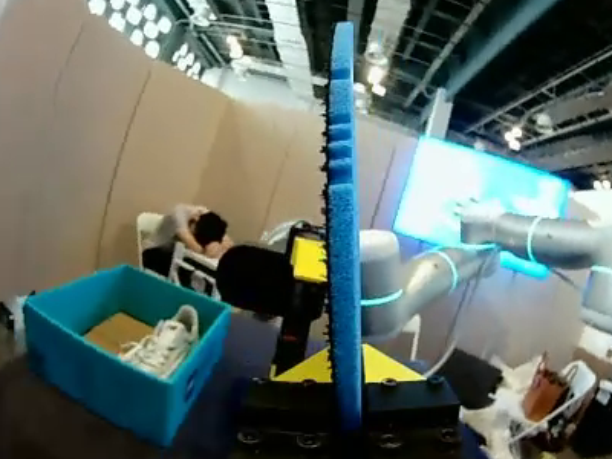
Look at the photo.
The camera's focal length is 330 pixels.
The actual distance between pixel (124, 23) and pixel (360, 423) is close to 690 cm.
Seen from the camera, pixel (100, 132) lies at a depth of 180 cm.
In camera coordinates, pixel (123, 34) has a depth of 157 cm.
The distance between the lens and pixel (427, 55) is 582 cm.
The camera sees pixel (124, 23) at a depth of 452 cm.
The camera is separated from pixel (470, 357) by 143 cm.
